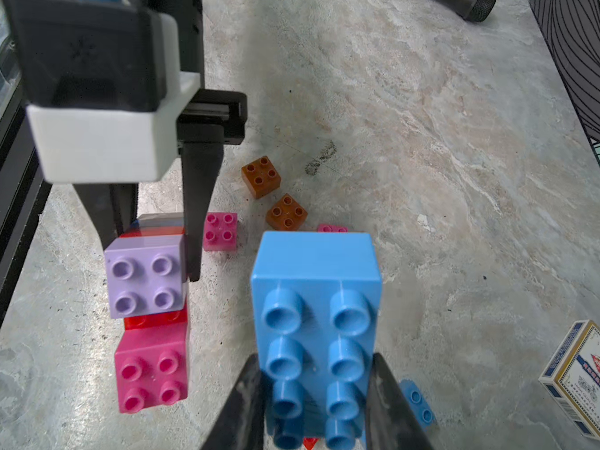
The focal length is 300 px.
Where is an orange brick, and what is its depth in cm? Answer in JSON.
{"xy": [260, 176], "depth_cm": 31.7}
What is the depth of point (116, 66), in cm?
7.9
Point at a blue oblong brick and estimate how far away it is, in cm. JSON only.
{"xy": [314, 276], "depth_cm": 7.7}
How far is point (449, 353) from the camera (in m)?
0.30
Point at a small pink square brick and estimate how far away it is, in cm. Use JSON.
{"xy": [221, 231], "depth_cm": 28.9}
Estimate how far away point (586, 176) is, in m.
0.43
